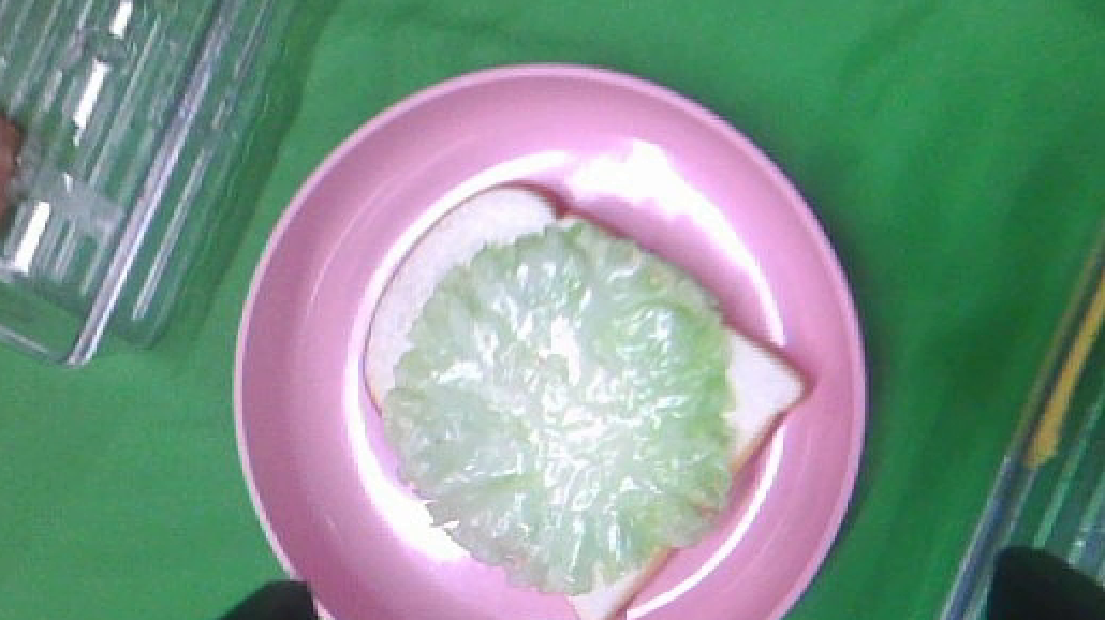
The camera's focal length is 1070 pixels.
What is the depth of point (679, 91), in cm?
37.2
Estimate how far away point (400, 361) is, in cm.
36.1
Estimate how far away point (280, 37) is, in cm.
39.1
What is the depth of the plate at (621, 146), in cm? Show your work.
Physical span ≈ 20.7 cm
Edge pixels: (234, 391), (863, 391)
Span in pixels = 863 − 234 = 629 px
Distance from the camera = focal length × physical span / span in pixels = 1070 × 20.7 / 629 = 35.2 cm
